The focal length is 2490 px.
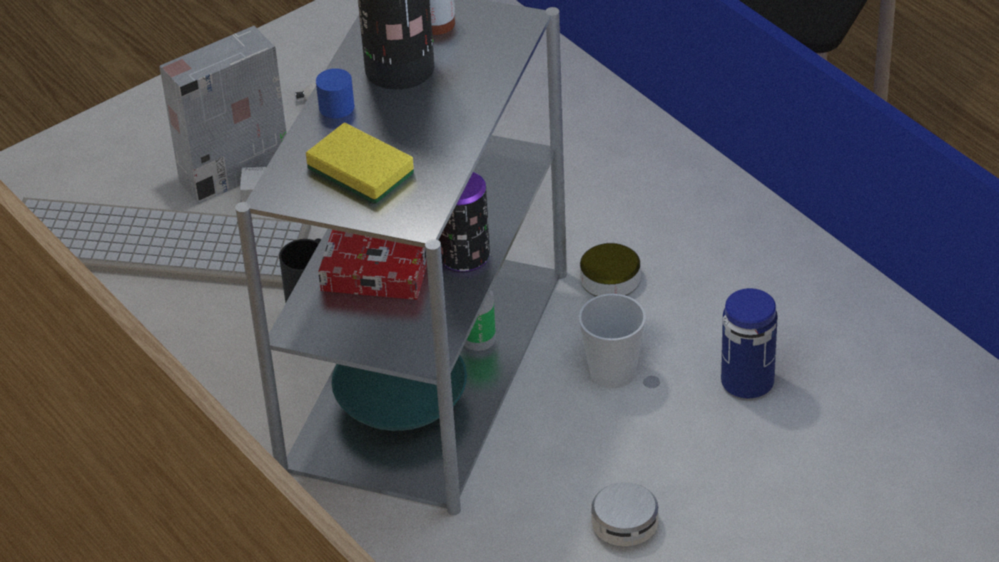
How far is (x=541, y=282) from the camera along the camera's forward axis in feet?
11.484

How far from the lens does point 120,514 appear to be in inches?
118.09

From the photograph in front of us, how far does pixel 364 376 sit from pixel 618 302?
356mm

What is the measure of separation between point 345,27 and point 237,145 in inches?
15.86

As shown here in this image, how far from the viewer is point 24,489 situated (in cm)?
333.3

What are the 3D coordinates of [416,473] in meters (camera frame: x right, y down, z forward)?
(-0.108, 0.250, 3.246)

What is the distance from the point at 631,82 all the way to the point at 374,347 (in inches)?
35.21

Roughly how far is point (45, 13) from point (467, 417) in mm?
2248

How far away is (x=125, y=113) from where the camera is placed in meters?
3.825

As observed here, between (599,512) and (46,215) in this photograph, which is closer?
(599,512)

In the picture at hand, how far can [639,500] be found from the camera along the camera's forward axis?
124.43 inches

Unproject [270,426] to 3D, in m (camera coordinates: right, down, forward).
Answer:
(-0.295, 0.187, 3.201)

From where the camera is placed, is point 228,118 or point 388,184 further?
point 228,118

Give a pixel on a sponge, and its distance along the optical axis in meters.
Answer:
[359, 162], 2.961 meters

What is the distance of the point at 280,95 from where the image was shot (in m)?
3.632

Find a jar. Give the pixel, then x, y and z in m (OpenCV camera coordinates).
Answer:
(748, 343), at (0.325, 0.081, 3.252)

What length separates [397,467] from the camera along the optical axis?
10.679 ft

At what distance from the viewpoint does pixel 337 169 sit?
2956 mm

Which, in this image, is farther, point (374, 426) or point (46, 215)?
point (46, 215)
